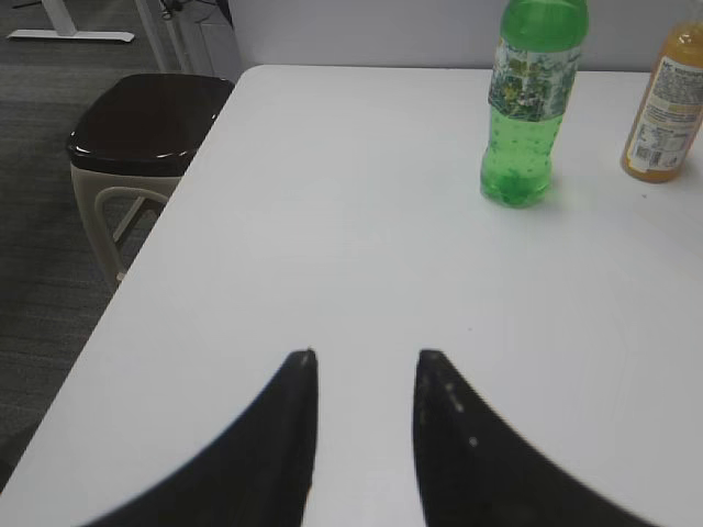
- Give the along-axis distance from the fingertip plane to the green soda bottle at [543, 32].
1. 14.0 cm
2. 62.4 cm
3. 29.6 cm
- 3. 29.6 cm
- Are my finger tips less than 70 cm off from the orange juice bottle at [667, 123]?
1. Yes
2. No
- 1. Yes
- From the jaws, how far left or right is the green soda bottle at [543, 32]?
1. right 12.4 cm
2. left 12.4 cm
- 1. right 12.4 cm
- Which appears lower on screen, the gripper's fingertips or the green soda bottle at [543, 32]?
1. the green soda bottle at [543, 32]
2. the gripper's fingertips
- 2. the gripper's fingertips
